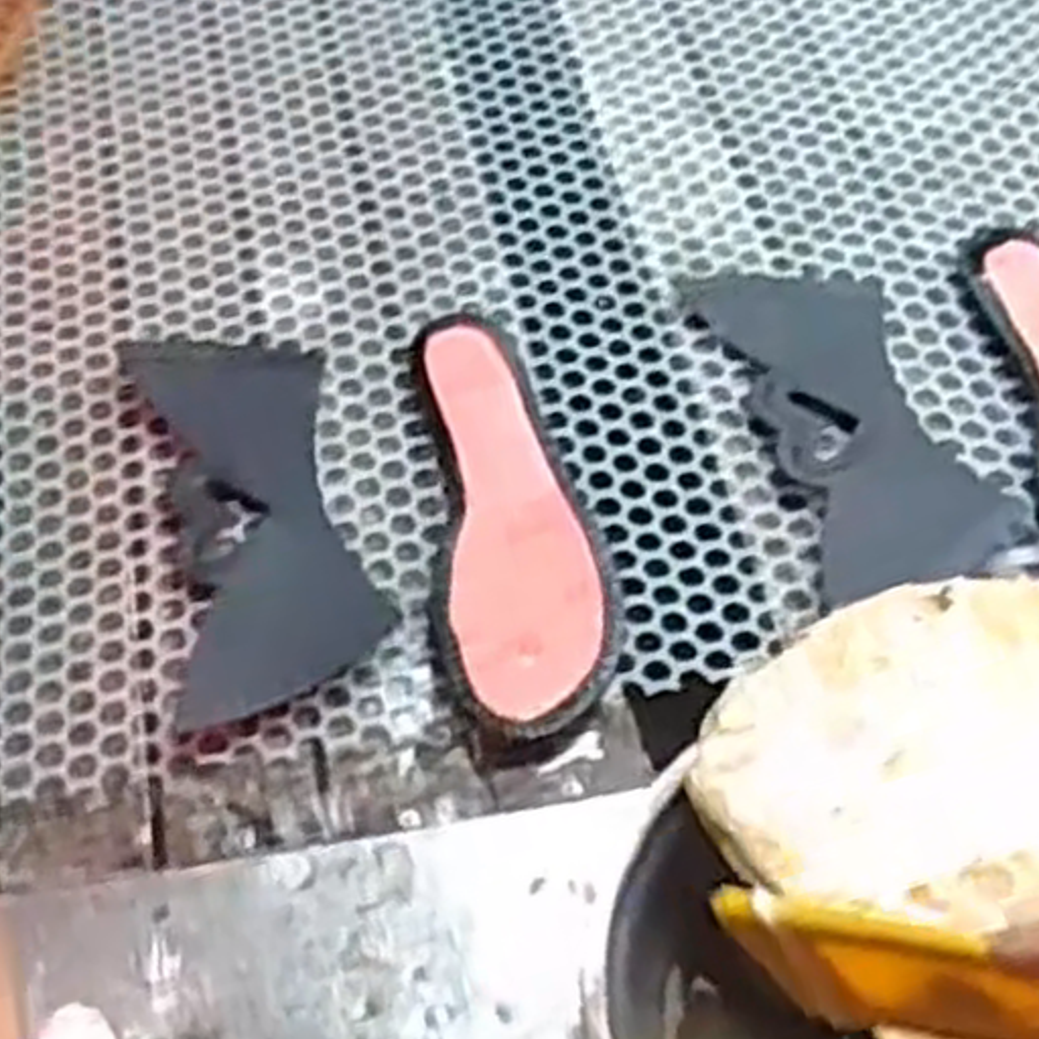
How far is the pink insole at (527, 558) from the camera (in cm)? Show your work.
Opposite edges: (468, 316), (544, 743)
Actual size ≈ 19.2 cm
Size in the image = √((544 − 468)² + (743 − 316)²) = 434 px
Focal length ≈ 1510 px
Depth = focal length × actual size ÷ size in the image = 1510 × 19.2 ÷ 434 = 66.8 cm
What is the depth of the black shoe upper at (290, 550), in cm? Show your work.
Opposite edges: (182, 341), (240, 724)
Actual size ≈ 17.5 cm
Size in the image = √((240 − 182)² + (724 − 341)²) = 387 px
Depth = focal length × actual size ÷ size in the image = 1510 × 17.5 ÷ 387 = 68.3 cm
